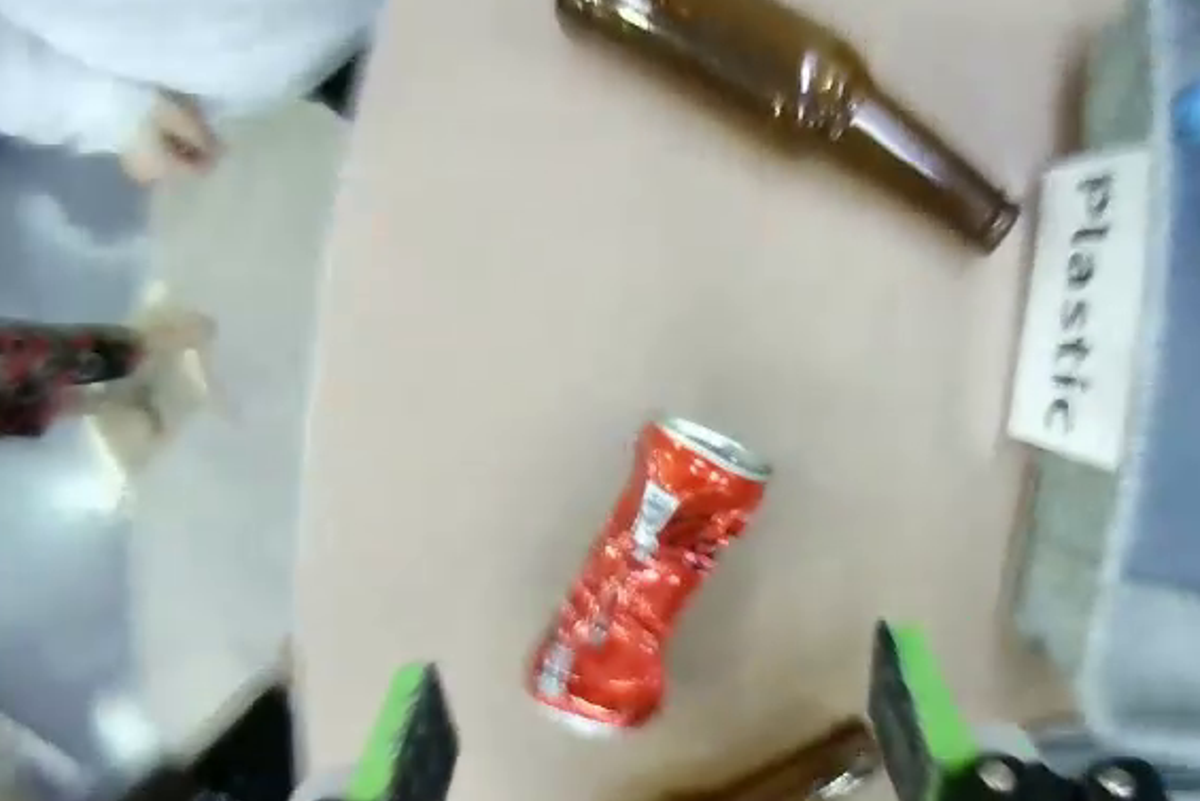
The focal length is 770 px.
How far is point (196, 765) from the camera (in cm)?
79.6
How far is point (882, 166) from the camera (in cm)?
25.8
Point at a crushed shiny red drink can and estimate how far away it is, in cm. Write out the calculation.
Location: (691, 498)
Opposite edges: (590, 553), (688, 599)
Span in the image = √((688 - 590)² + (599 - 553)²) = 108 px
True span ≈ 4.0 cm
Depth = focal length · true span / span in the image = 770 · 4.0 / 108 = 28.5 cm
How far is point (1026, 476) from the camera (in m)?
0.29
